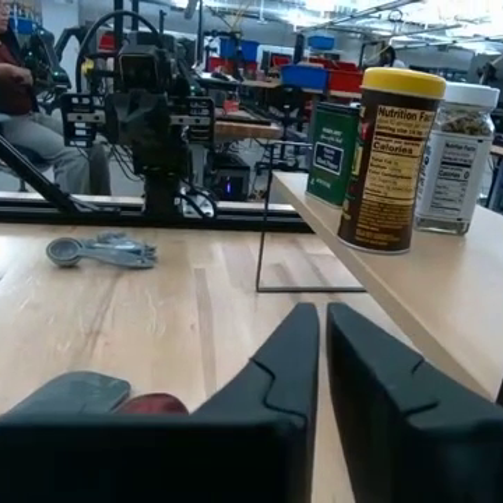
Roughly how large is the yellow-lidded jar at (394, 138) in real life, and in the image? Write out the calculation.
Real size ≈ 10.4 cm
Edge pixels: (376, 250), (406, 70)
Size in pixels = √((406 − 376)² + (250 − 70)²) = 182 px
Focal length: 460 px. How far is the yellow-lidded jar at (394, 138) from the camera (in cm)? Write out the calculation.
Depth = focal length × real size / size in pixels = 460 × 10.4 / 182 = 26.3 cm
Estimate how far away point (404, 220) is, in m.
0.276
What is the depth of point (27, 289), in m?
0.493
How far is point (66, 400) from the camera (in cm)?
33.3
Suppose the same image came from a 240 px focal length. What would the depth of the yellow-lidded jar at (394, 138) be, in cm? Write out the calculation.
Depth = focal length × real size / size in pixels = 240 × 10.4 / 182 = 13.7 cm
